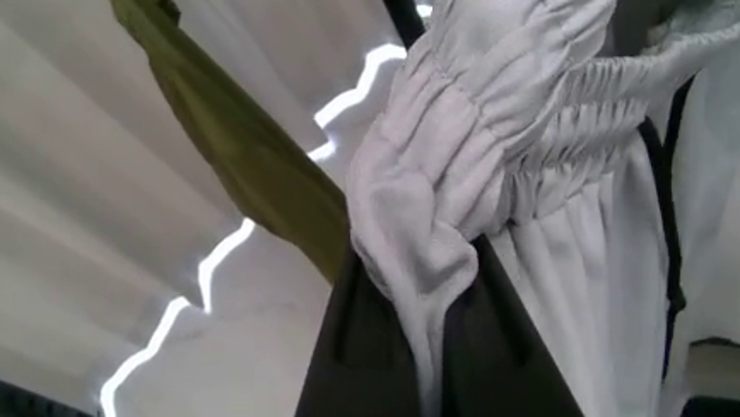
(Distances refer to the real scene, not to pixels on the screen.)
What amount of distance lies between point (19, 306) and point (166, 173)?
0.445 m

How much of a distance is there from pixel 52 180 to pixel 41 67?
0.243 meters

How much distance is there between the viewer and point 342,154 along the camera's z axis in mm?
1664

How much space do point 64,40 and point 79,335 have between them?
2.378ft

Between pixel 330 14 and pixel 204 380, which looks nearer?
pixel 204 380

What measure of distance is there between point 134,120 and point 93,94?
11.3 cm

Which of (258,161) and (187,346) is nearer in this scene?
(258,161)

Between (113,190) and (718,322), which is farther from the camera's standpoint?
(113,190)

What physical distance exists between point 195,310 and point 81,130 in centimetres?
57.2

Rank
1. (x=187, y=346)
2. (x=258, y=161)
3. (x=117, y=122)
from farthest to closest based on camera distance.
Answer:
(x=187, y=346)
(x=117, y=122)
(x=258, y=161)

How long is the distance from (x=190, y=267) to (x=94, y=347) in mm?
312

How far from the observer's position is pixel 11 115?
106.1 cm

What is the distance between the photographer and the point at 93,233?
1.281 meters

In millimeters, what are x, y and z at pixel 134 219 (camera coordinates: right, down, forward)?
(-582, 28, 1351)

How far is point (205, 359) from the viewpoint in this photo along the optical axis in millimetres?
1413

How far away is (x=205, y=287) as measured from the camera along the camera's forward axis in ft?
5.013

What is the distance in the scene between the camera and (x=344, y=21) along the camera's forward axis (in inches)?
66.87

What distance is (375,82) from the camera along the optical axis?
1803 millimetres

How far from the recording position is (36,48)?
1.043 meters

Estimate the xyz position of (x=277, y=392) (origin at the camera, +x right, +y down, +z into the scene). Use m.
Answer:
(-0.216, 0.428, 1.281)

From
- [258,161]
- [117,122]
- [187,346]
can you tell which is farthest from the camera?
[187,346]

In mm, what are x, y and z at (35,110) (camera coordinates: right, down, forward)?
(-672, -197, 1089)

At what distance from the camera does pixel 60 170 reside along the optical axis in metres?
1.174
